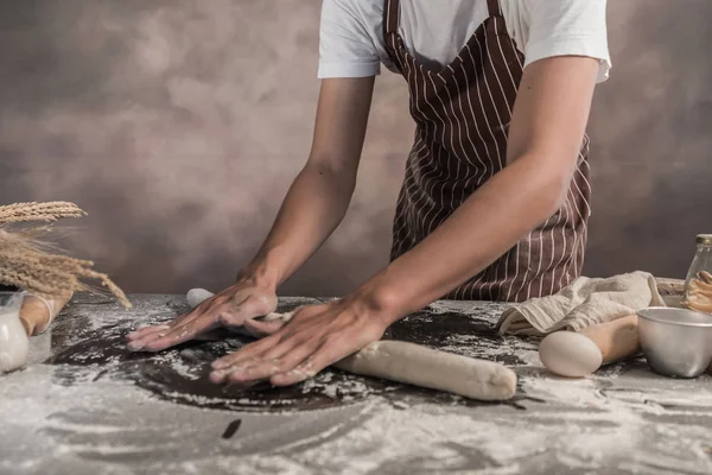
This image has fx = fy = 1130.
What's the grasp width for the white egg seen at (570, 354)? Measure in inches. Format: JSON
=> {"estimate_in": 1.5}
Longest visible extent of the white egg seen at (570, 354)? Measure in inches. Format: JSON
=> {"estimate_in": 2.3}
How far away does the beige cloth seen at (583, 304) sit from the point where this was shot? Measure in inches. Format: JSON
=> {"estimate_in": 44.9}
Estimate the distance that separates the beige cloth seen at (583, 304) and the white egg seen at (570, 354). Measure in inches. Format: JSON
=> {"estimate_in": 5.9}
